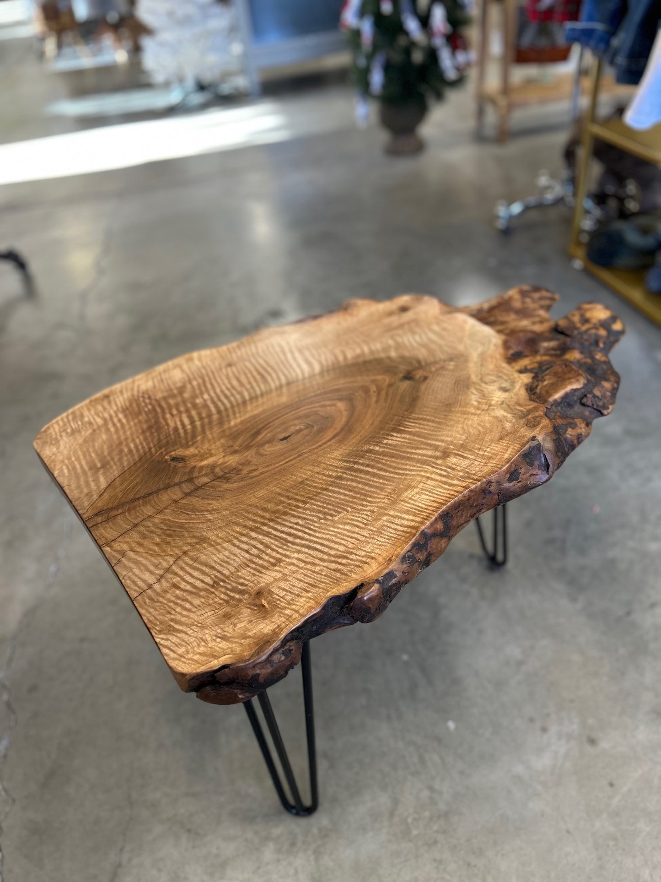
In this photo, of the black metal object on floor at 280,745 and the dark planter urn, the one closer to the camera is the black metal object on floor.
